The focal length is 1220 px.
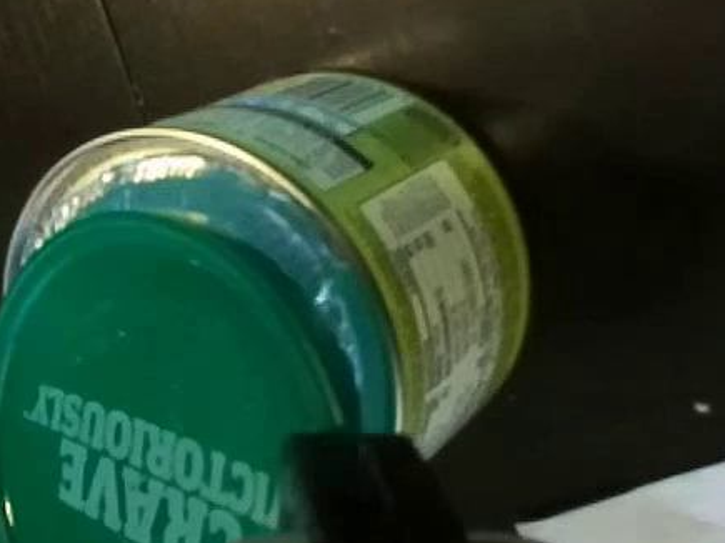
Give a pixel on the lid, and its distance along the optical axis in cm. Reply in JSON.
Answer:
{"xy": [149, 400], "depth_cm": 19.7}

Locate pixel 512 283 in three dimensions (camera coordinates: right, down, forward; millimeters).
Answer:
(28, 3, 250)

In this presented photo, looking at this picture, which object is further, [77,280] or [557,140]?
[557,140]

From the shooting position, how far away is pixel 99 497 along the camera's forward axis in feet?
0.664

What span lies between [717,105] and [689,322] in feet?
0.134

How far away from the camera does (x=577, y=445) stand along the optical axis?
0.865 ft

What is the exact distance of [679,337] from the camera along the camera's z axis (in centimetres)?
24.7

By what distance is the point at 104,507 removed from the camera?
0.202 m

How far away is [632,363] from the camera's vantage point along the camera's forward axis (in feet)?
0.831

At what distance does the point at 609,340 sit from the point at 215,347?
9.4 centimetres

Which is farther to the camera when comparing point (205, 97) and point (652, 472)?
point (205, 97)

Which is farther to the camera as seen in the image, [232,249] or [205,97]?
[205,97]

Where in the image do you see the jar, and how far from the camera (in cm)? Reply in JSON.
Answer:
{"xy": [440, 250], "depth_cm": 22.4}

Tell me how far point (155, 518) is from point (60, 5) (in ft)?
0.483

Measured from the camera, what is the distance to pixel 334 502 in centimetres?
14.6

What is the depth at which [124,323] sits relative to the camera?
0.199 metres

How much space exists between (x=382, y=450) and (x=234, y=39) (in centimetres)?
13.6

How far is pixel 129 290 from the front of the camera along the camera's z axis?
198 millimetres

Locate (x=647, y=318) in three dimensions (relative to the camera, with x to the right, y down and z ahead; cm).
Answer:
(5.3, 1.0, 24.9)
